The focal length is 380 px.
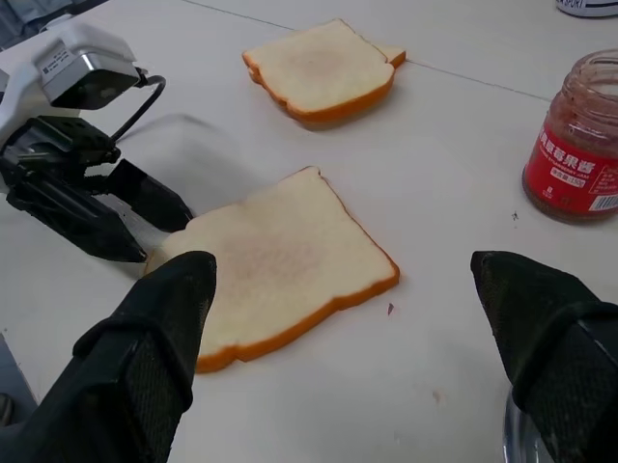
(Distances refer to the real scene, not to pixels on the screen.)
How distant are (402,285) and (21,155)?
22.9 cm

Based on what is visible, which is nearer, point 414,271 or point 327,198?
point 414,271

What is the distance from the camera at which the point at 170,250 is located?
0.838 ft

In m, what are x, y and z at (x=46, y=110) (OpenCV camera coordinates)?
(-0.152, -0.072, 0.221)

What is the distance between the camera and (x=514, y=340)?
81 millimetres

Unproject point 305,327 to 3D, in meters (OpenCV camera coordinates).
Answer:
(0.001, 0.054, 0.212)

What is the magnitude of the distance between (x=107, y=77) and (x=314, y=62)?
7.48 inches

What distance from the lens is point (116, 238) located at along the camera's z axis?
0.223 metres

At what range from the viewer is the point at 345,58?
1.118 ft

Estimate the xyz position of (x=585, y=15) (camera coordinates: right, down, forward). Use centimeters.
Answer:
(27.6, -21.3, 36.7)

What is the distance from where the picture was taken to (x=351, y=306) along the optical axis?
0.217 m

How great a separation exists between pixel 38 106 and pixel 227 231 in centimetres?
13.2

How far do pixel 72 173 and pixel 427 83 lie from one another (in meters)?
0.292

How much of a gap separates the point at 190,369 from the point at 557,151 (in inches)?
8.53

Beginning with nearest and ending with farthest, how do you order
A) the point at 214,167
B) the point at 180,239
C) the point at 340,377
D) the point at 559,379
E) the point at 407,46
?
the point at 559,379, the point at 340,377, the point at 180,239, the point at 214,167, the point at 407,46

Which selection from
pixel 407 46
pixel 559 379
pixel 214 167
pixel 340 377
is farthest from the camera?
pixel 407 46

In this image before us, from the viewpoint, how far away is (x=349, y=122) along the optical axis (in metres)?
0.322

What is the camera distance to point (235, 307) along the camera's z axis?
226 mm

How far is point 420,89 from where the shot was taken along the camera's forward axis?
334 mm

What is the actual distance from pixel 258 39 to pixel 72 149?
0.296 metres

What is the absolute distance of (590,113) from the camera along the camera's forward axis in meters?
0.182

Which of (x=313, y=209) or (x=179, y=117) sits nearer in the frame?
(x=313, y=209)

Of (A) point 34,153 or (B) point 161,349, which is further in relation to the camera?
(A) point 34,153
